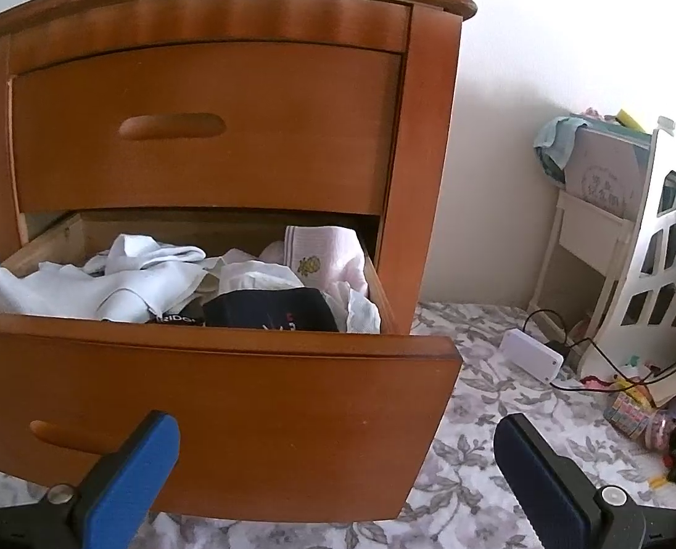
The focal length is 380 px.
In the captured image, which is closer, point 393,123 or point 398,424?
point 398,424

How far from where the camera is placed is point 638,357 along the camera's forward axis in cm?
58.1

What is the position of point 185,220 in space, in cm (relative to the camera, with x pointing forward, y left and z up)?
(42.9, 18.3, 6.8)

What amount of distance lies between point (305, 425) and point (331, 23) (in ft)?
0.962

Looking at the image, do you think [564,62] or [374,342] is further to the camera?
[564,62]

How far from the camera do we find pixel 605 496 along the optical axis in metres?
0.057

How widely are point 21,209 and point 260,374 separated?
1.148ft

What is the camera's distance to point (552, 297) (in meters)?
0.806

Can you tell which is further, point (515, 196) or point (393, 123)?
point (515, 196)

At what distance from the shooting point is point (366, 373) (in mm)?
161

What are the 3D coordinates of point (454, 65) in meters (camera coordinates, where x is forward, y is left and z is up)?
(0.280, -0.100, 0.182)

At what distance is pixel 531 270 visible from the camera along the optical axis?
0.803 metres

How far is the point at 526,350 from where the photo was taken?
1.904ft

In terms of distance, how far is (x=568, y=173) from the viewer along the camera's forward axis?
2.137ft

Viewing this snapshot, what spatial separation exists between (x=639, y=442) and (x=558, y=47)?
77.3 cm

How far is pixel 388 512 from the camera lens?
21.4cm

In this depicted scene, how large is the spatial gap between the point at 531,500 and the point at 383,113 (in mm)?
299

